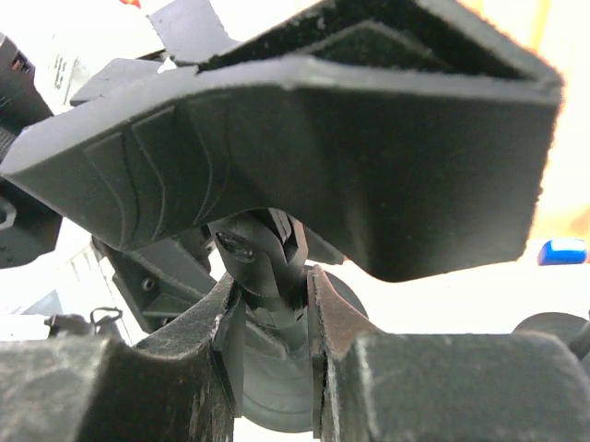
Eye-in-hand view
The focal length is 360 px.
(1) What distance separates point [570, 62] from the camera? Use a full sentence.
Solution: The range from the camera to point [570, 62] is 0.486 metres.
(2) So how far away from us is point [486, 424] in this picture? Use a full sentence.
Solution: The z-distance from the camera to point [486, 424] is 0.029 metres.
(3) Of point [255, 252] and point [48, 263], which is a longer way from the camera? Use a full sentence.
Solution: Of point [255, 252] and point [48, 263], the one with the larger depth is point [48, 263].
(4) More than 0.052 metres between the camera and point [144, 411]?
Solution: no
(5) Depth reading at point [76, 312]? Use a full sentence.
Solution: Measured from the camera, point [76, 312] is 0.652 metres away.
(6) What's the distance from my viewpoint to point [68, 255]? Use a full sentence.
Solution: Measured from the camera, point [68, 255] is 0.737 metres away.
